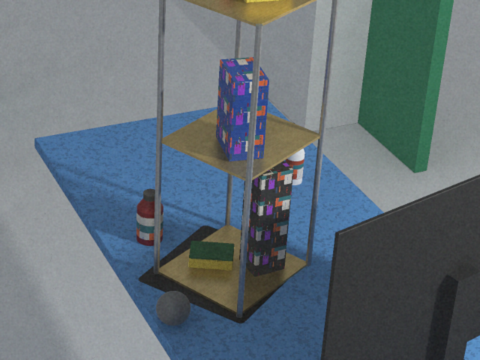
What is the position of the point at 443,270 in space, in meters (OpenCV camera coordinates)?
(0.341, 0.151, 1.980)

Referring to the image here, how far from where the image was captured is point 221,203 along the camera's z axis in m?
2.667

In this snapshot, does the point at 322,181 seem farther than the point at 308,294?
Yes

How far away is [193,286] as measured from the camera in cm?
238.2

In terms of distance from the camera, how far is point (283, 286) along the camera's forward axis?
2.409m

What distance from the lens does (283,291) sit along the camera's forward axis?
2396 millimetres

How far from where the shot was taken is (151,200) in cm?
246.4

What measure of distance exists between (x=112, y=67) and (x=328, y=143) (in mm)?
1084

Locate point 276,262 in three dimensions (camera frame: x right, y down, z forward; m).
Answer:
(0.075, 0.169, 2.431)

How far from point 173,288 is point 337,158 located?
2.303 metres

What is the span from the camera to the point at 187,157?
283.3 cm

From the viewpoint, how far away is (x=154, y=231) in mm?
2490

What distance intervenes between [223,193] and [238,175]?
0.537 m

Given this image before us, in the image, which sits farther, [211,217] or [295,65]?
[295,65]

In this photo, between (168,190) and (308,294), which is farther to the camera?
(168,190)

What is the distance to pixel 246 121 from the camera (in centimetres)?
217.3

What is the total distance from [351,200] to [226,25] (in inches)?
119.99

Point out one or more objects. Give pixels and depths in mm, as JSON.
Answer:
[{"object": "box", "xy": [268, 220], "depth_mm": 2363}, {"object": "bottle", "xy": [148, 219], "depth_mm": 2472}]
